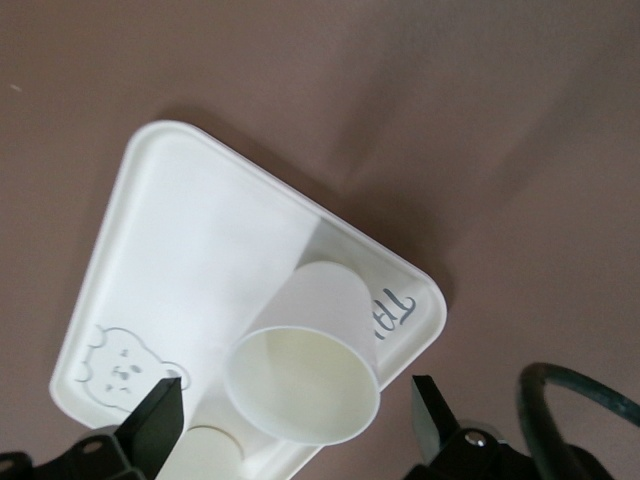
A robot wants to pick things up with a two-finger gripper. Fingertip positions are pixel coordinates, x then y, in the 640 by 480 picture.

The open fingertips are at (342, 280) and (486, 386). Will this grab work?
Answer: No

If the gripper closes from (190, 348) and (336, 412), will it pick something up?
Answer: No

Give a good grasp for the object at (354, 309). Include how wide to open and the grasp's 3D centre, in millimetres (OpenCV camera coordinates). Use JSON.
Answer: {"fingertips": [[235, 311], [398, 365]], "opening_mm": 90, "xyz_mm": [-3, 51, 202]}

